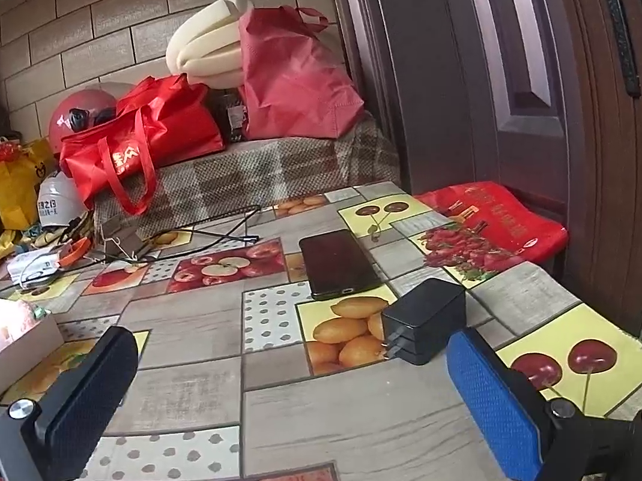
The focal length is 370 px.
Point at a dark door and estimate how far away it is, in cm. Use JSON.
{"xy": [566, 54], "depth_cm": 42.0}
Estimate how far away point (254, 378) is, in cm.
27.7
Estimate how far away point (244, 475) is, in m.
0.184
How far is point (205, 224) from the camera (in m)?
0.725
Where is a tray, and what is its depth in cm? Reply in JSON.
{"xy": [15, 355], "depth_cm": 29.3}
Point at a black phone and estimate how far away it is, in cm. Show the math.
Location: (339, 262)
Edges: (306, 271), (367, 256)
Size in pixels = sqrt((367 - 306)^2 + (271 - 256)^2) = 63 px
Physical size: about 7.6 cm
Depth = focal length * physical size / size in pixels = 370 * 7.6 / 63 = 44.6 cm
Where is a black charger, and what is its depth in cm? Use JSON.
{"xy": [423, 322], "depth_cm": 24.4}
